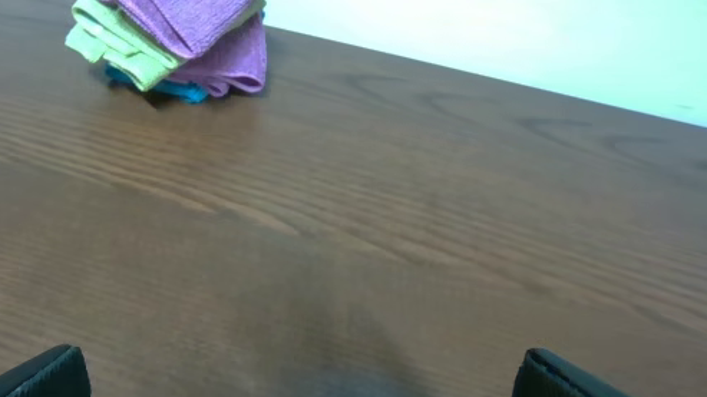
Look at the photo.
Which way is the blue cloth at <190, 92>, left or right of the gripper jaws? Answer in a sentence.
Answer:
To grasp the blue cloth at <190, 92>, the jaws have to slide left.
How far must the jaws travel forward to reach the level of the blue cloth at <190, 92>? [inches] Answer in a sentence.
Answer:
Moving straight along its axis, the tool tip reaches the level of the blue cloth at <190, 92> after 14.0in.
What lateral offset do the fingertips have to make up to be aligned with the lime-green cloth at <108, 36>? [inches] Answer in a sentence.
Answer:
The lateral shift required before the jaws line up with the lime-green cloth at <108, 36> is 6.0in to the left.
Give the vertical distance between the gripper's pointing direction and the lime-green cloth at <108, 36> in the hand-mounted camera view. [inches] Answer in a sentence.
Answer:
Relative to where the jaws point in the wrist view, the lime-green cloth at <108, 36> is 1.2in up.
